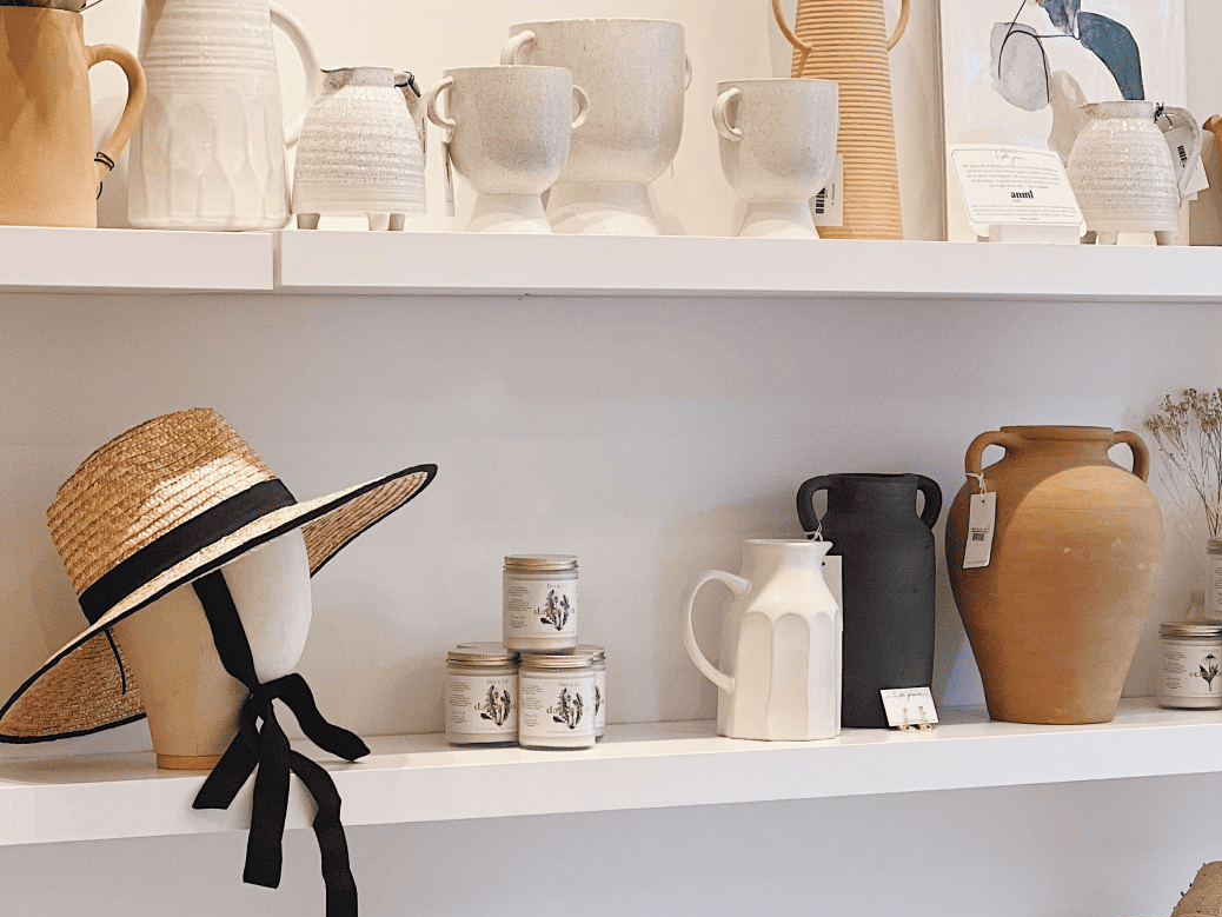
> Depth of pixel (765,28) from the viewer?
~2.66m
> Depth of pixel (502,905) from the viewer?
~2.64m
> Depth of the terracotta amphora vase near (1056,571) from the viewer?
~2.56m
> Depth of the black ceramic vase near (880,580) from the viewer?
~2.58m
> Depth of the black ribbon tie from the viewer?
~2.30m
> Depth of the white textured vase near (618,117) from the viewer?
~2.45m
